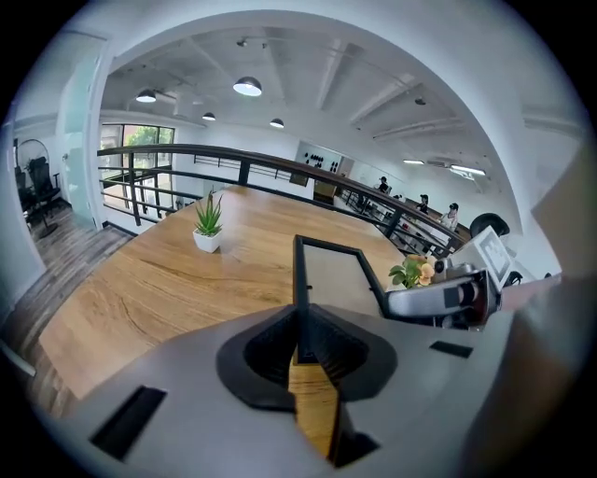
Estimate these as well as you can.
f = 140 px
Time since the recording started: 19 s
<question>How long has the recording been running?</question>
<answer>19 seconds</answer>
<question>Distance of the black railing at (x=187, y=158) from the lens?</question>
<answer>4.3 meters</answer>
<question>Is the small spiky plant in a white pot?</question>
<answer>Yes, it is.</answer>
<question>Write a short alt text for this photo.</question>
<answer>A fisheye view from a gripper over a wooden table, with a railing and a bright office behind it.</answer>
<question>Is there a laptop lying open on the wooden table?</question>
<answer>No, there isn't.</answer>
